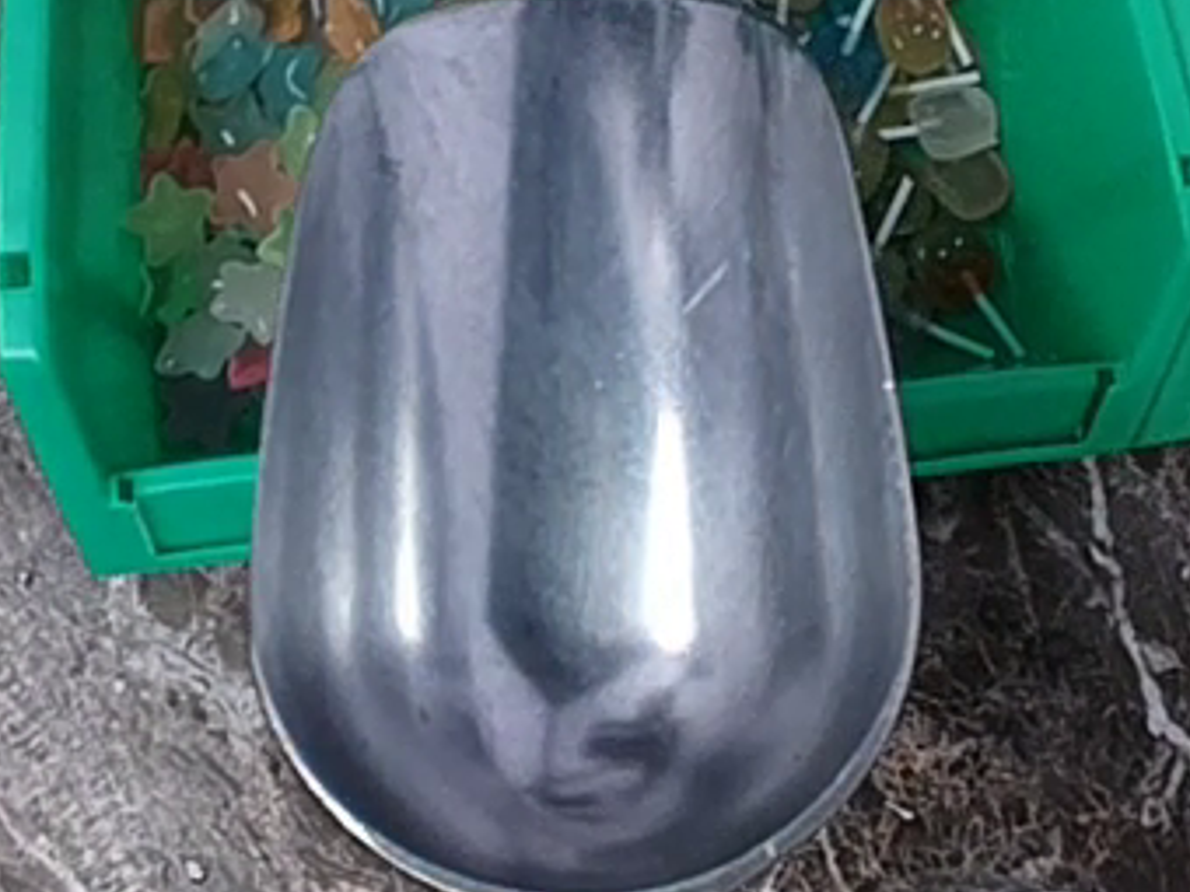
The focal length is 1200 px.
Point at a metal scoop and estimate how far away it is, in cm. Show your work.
Pixel: (589, 578)
Edge pixels: (253, 591), (915, 591)
Span in pixels = 915 - 253 = 662 px
True span ≈ 5.5 cm
Depth = focal length · true span / span in pixels = 1200 · 5.5 / 662 = 10.0 cm
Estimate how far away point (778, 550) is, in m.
0.097
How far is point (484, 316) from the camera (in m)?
0.102
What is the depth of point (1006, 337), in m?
0.297
